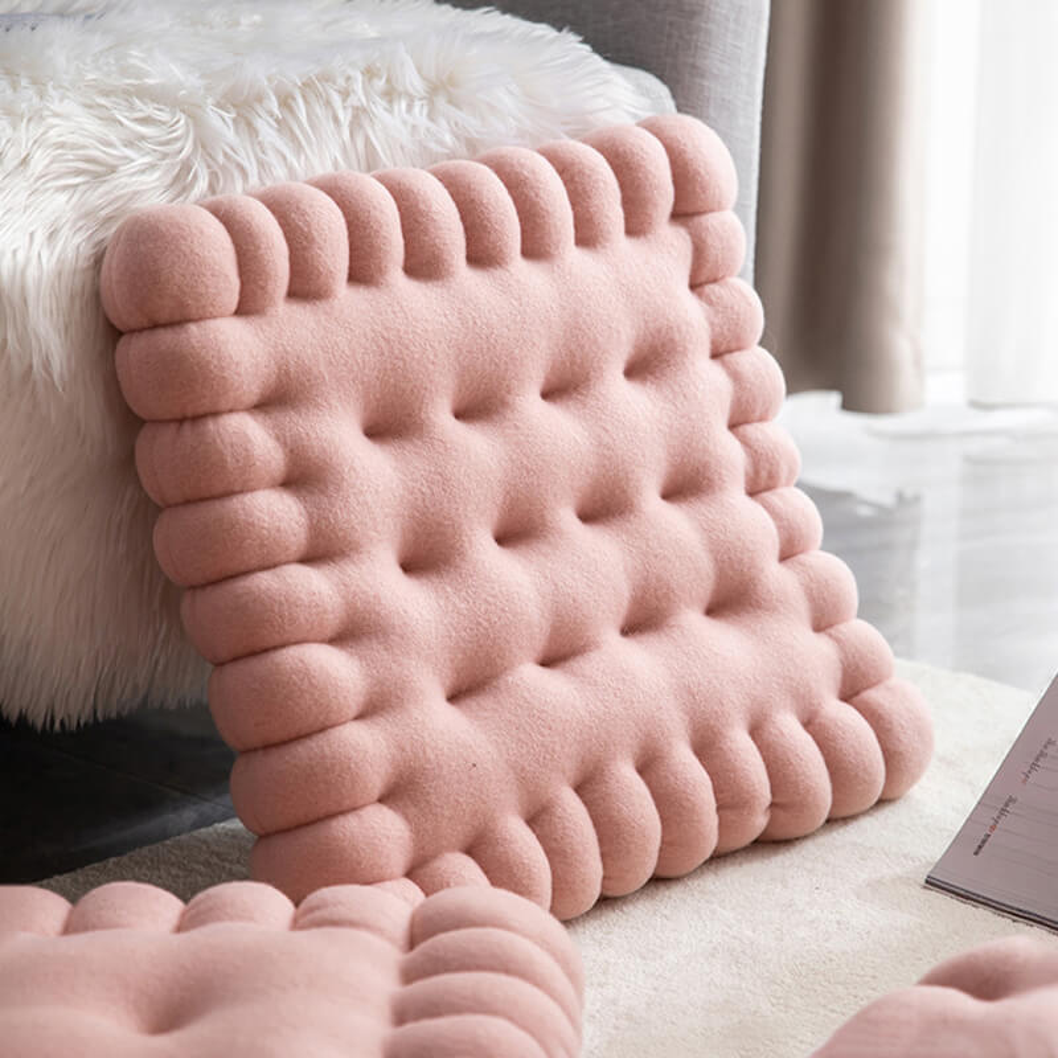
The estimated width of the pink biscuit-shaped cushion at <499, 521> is 1.3 feet.
